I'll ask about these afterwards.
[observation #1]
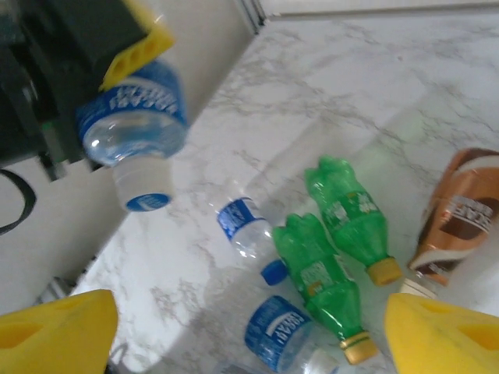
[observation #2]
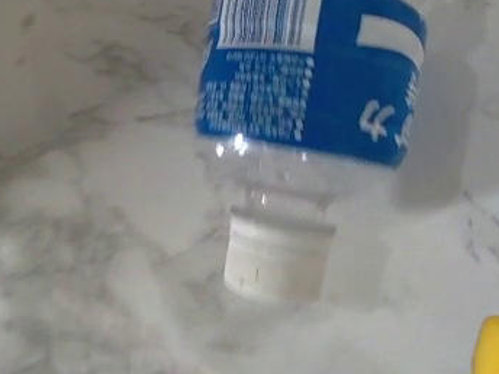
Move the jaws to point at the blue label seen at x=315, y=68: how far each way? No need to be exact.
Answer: right 30 millimeters, up 25 millimeters
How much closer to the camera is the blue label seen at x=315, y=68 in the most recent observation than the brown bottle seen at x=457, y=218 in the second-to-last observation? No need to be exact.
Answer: 140 millimeters
